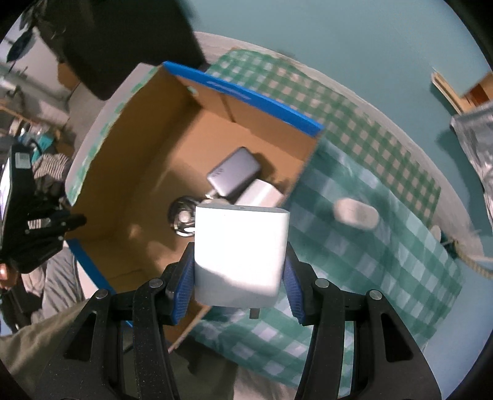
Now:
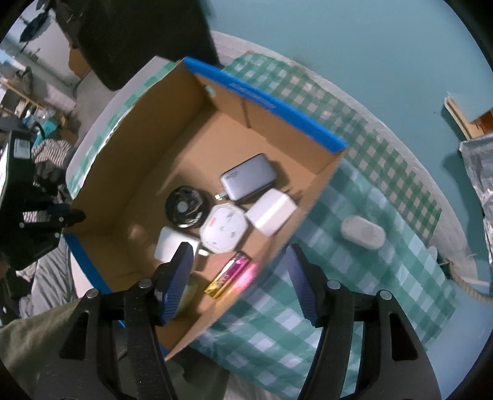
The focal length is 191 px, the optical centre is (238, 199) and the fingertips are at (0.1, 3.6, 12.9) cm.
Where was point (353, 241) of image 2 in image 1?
[346, 223]
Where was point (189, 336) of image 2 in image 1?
[188, 326]
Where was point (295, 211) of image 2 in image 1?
[280, 198]
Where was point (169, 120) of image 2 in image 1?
[156, 122]
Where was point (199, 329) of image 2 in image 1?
[196, 317]
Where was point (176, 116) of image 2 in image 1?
[163, 118]
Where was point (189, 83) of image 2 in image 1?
[172, 85]
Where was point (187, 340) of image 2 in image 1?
[185, 329]
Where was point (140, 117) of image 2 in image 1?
[129, 123]
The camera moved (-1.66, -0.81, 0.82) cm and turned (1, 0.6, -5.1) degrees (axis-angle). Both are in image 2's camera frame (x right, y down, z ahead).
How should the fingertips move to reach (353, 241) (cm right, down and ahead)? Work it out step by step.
Match in image 1: (346, 223)
Lens distortion: too large to triangulate
Estimated depth ≈ 22.6 cm
Right of the camera ≈ 15.9 cm
Down from the camera ≈ 5.9 cm
From the fingertips = (right, down, depth) − fingertips = (15.9, 5.9, 22.6) − (0.1, 3.6, 12.9) = (15.8, 2.3, 9.7) cm
Would closing now pinch that exact spot? no
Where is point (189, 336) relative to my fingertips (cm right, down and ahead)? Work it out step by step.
Match in image 1: (188, 326)
Lens distortion: too large to triangulate
Estimated depth ≈ 17.1 cm
Right of the camera ≈ -5.7 cm
Down from the camera ≈ 15.7 cm
From the fingertips = (right, down, depth) − fingertips = (-5.7, 15.7, 17.1) − (0.1, 3.6, 12.9) = (-5.8, 12.1, 4.2) cm
Would closing now pinch that exact spot? no
